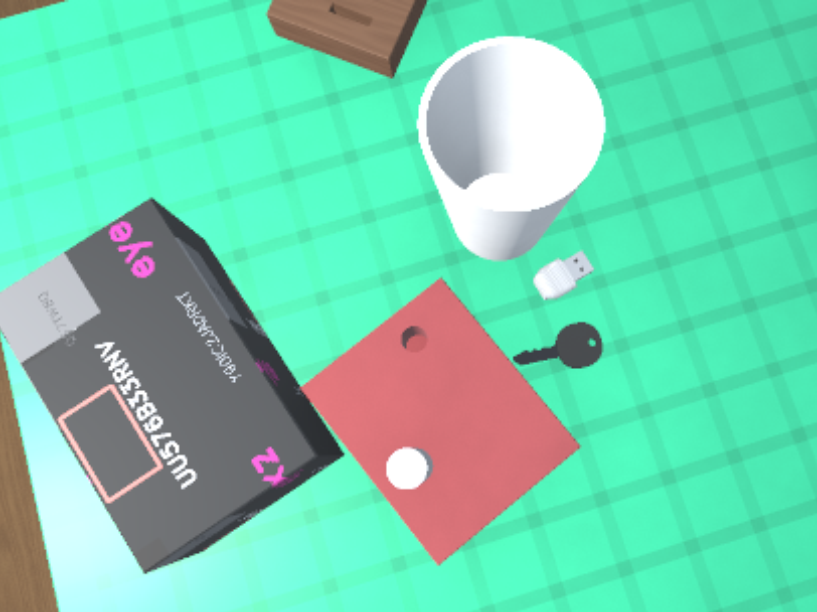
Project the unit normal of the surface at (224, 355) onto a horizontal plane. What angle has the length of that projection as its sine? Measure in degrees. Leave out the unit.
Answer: 0
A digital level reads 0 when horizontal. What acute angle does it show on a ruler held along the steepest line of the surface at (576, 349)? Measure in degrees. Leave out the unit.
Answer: 0
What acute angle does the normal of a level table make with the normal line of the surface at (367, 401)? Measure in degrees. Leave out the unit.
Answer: 0
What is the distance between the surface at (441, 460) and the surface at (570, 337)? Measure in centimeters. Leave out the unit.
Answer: 9.4
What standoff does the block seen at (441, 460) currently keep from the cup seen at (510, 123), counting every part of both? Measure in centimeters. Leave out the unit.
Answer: 2.3
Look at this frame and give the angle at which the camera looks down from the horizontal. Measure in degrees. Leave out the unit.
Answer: 76
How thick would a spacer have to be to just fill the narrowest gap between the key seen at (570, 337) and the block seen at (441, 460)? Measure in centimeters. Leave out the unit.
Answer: 0.6
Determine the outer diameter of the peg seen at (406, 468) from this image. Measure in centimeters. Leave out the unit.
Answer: 1.6
